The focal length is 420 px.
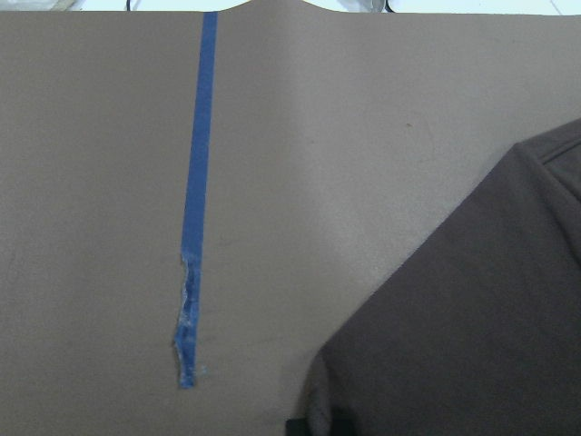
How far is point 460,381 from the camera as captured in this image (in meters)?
0.172

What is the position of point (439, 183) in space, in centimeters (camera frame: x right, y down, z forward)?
(8.0, -2.0, 22.8)

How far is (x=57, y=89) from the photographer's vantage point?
255 millimetres

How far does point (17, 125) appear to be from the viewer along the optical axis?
9.38 inches

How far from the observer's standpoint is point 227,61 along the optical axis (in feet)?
0.901

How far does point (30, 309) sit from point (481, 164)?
23.6cm

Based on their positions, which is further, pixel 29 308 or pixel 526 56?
pixel 526 56

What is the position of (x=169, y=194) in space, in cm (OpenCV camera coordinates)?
(-6.2, -1.3, 21.6)

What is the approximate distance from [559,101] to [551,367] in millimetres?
177

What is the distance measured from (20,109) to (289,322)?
0.201 metres

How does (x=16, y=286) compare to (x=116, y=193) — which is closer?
(x=16, y=286)

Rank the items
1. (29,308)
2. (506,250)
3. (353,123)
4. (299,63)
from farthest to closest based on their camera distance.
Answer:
(299,63), (353,123), (506,250), (29,308)

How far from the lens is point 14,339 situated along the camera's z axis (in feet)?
0.571

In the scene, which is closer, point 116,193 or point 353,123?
point 116,193

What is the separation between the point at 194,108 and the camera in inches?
9.87

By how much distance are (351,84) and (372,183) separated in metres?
0.079

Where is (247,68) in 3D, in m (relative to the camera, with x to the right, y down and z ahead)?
(-0.028, -0.098, 0.271)

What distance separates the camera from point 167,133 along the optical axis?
0.239 meters

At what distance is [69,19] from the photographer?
0.961ft

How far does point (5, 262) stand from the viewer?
0.193 metres

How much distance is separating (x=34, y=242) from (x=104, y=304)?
0.051 metres

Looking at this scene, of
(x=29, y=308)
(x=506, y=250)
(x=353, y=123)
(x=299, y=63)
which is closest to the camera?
(x=29, y=308)

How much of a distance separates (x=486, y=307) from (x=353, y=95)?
14.6 centimetres
